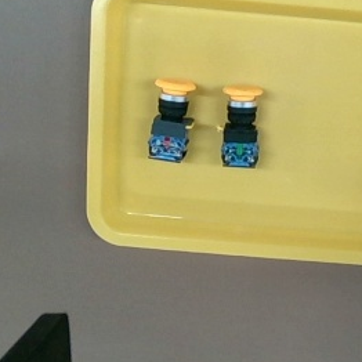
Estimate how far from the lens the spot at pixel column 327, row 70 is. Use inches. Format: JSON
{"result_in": 20.1}
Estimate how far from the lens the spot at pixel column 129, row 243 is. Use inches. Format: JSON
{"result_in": 22.2}
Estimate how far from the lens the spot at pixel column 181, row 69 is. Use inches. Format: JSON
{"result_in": 21.0}
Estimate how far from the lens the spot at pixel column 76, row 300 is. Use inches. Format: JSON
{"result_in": 24.4}
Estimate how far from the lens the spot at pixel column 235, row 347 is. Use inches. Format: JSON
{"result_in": 24.0}
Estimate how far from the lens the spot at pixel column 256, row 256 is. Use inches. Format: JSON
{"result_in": 21.6}
